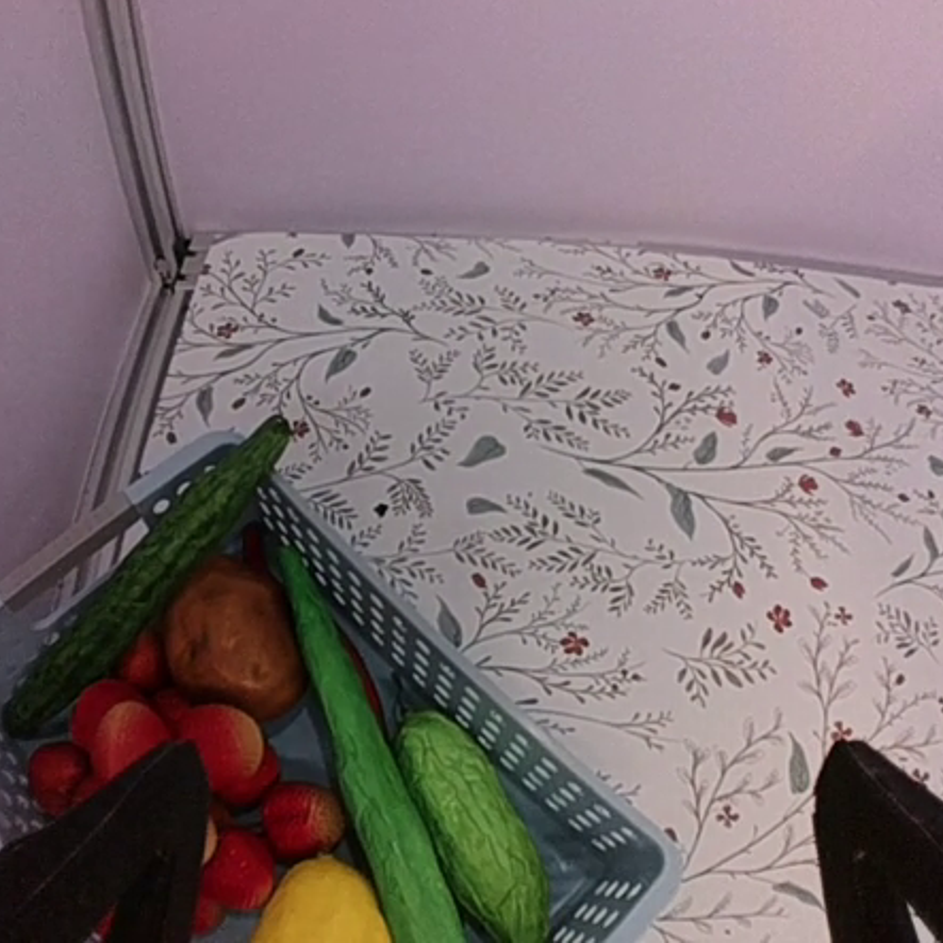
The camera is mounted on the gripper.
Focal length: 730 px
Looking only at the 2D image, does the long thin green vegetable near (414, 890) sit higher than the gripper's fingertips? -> No.
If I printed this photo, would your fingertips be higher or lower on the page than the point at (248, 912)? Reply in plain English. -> In the photo, the fingertips appear higher than the point at (248, 912).
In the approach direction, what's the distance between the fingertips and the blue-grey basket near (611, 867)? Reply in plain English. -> For the fingertips to be even with the blue-grey basket, the arm must advance 12 cm.
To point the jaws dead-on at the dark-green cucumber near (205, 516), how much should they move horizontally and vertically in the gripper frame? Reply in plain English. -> The in-plane displacement from the gripper axis to the dark-green cucumber near (205, 516) amounts to 14 cm to the left and 8 cm down.
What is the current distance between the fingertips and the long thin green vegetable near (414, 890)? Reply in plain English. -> The gap from the gripper tips to the long thin green vegetable near (414, 890) is around 21 cm.
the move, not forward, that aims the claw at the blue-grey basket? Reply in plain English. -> Before approaching the blue-grey basket, the arm must first move 5 cm to the right and 23 cm down.
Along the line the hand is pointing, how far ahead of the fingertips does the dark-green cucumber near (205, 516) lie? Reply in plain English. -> The forward offset of the dark-green cucumber near (205, 516) from the gripper's fingertips along the tool axis is 19 cm.
